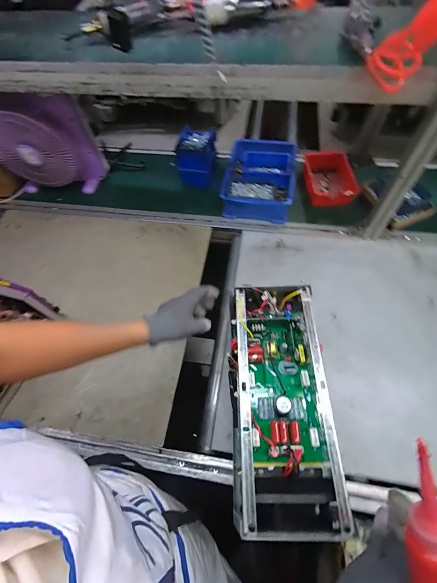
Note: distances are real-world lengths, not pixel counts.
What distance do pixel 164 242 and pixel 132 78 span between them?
40.6 cm

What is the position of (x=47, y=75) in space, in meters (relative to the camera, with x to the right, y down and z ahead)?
(-0.365, -0.461, 0.594)

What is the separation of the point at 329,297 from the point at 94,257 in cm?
68.5

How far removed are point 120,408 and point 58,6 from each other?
1047 millimetres

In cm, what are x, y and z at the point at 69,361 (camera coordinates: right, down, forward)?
(-20.8, 9.7, 38.8)

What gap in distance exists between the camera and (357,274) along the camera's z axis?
763 mm

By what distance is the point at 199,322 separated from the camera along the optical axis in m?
0.461

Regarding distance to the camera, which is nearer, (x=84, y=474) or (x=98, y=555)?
(x=98, y=555)

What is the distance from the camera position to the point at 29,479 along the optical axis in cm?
19.0

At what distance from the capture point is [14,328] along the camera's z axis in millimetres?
349

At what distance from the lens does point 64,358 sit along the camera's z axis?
378mm

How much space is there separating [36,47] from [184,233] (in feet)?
1.793

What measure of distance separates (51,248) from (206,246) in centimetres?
46.9

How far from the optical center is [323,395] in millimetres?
392

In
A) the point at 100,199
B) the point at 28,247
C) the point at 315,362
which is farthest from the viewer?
the point at 100,199

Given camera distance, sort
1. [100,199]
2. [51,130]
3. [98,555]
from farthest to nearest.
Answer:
[100,199]
[51,130]
[98,555]

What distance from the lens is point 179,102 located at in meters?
1.067

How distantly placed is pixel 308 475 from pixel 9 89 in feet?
3.118

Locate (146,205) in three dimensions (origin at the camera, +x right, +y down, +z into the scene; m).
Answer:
(-0.242, -0.289, 0.932)

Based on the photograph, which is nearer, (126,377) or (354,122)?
(126,377)

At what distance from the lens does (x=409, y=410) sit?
57.7cm

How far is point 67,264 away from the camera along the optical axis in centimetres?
82.5
